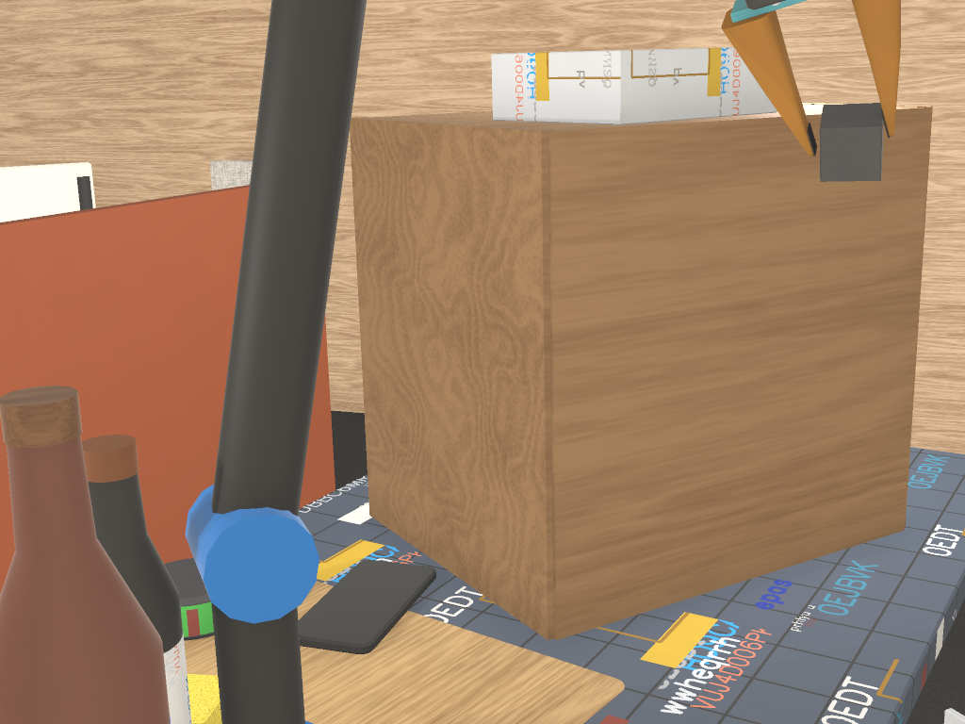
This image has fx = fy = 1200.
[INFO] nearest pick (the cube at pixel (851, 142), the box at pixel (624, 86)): the cube
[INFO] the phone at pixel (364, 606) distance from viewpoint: 37.5 inches
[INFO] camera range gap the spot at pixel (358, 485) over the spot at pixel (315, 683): 15.5 inches
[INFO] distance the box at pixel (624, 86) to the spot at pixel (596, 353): 7.6 inches
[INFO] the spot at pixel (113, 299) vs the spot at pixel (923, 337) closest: the spot at pixel (113, 299)
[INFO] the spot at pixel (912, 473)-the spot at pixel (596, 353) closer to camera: the spot at pixel (596, 353)
